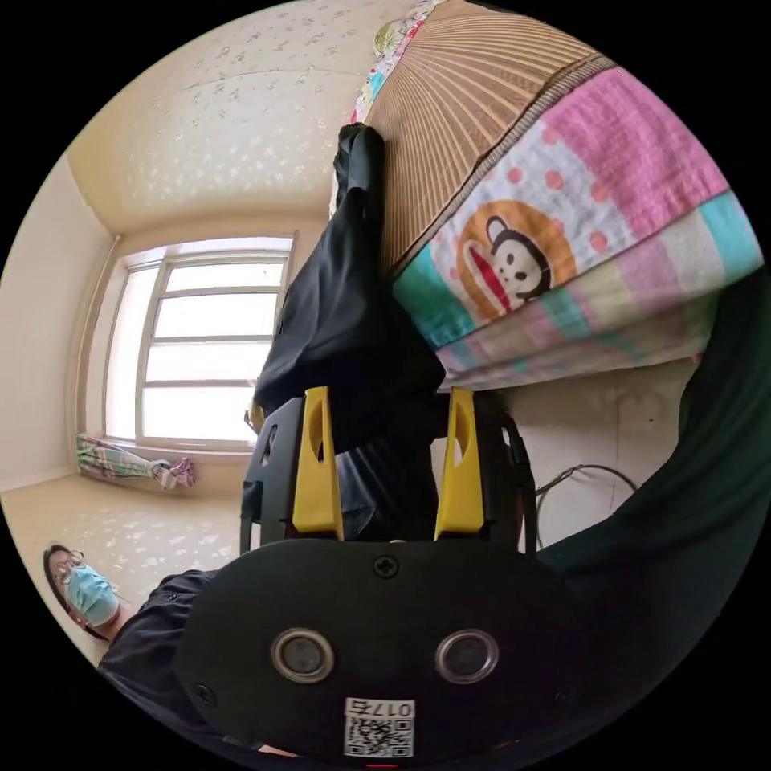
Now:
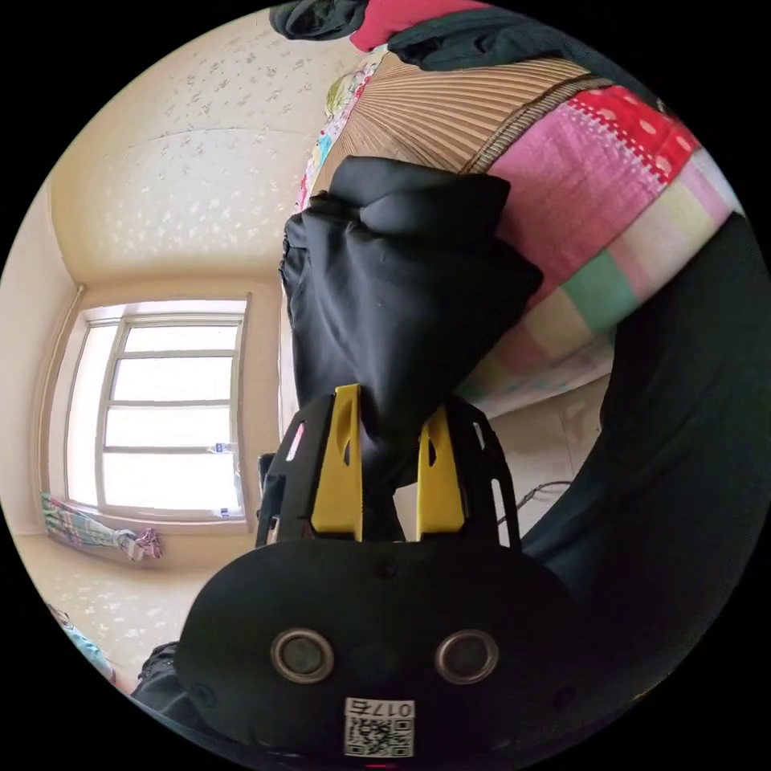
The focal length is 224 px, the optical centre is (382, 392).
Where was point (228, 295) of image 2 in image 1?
[273, 232]
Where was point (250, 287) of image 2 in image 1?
[297, 224]
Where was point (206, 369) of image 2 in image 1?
[250, 305]
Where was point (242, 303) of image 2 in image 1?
[288, 241]
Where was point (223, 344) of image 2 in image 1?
[268, 280]
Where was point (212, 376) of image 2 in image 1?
[256, 312]
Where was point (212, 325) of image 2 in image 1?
[256, 262]
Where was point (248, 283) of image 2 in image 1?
[294, 219]
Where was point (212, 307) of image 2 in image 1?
[256, 244]
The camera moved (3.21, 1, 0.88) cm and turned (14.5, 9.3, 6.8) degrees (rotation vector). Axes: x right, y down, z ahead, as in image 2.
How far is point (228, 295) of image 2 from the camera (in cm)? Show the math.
Same point in image 1: (273, 232)
Lens distortion: too large to triangulate
Depth ≈ 157.1 cm
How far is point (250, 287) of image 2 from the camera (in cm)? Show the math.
Same point in image 1: (297, 224)
Lens distortion: too large to triangulate
Depth ≈ 166.9 cm
